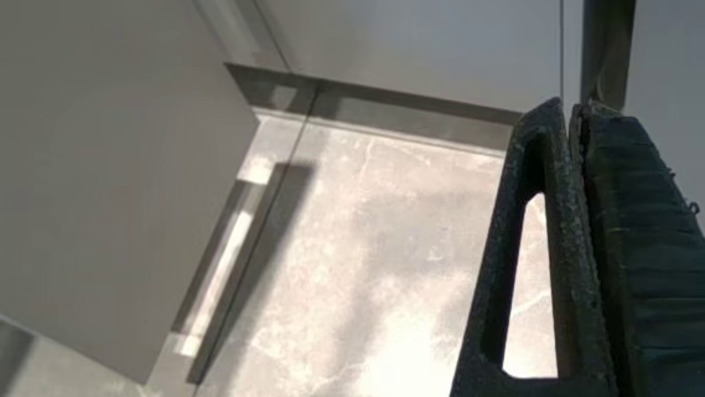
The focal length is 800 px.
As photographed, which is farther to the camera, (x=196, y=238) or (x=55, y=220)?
(x=196, y=238)

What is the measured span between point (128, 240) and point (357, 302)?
25.3cm

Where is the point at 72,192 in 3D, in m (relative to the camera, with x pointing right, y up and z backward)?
(-0.215, 0.006, -0.680)

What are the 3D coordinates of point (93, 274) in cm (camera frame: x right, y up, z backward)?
(-21.2, -6.2, -72.6)

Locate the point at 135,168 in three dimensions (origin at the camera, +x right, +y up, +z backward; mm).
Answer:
(-184, 28, -744)

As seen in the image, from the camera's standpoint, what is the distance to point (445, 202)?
91.3cm

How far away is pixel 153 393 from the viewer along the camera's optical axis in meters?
0.905

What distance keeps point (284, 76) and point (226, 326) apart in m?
0.304

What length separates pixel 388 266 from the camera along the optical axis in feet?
2.947

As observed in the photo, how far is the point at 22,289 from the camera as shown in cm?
65.6

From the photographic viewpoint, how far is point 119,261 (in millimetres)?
756

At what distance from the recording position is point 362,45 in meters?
0.822

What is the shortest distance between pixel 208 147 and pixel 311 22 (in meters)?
0.162

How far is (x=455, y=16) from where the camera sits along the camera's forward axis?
728 mm

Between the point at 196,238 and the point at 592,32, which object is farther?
the point at 196,238

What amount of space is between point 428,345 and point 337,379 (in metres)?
0.100

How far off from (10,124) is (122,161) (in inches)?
5.06

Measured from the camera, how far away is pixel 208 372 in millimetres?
900

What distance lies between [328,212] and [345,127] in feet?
0.363

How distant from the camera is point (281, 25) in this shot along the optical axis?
839 mm
